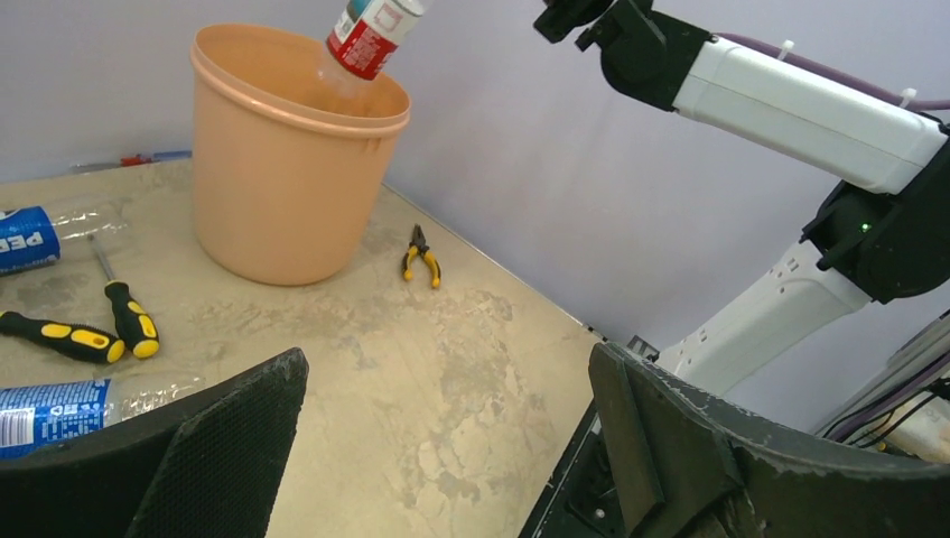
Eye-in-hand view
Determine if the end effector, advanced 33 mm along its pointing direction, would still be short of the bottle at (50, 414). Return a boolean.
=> True
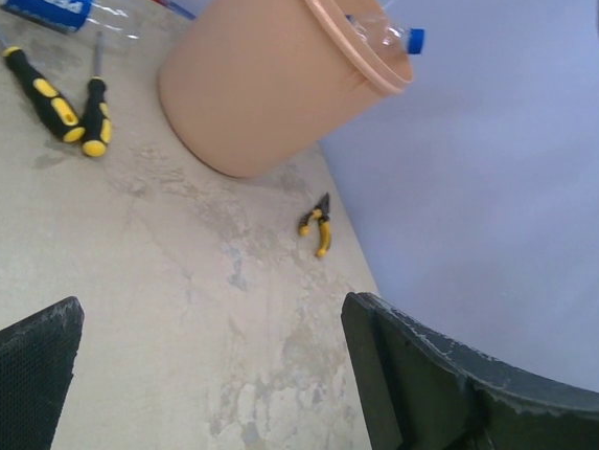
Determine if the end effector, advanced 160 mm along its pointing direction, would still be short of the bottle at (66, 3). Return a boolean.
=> True
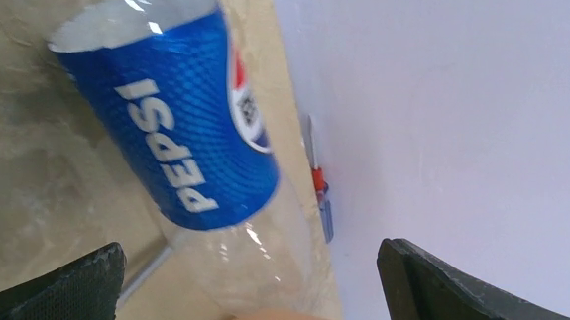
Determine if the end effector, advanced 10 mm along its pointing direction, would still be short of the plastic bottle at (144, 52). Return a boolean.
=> True
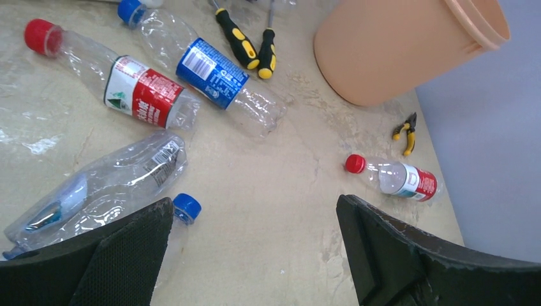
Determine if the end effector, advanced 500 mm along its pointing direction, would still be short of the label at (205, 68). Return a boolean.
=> False
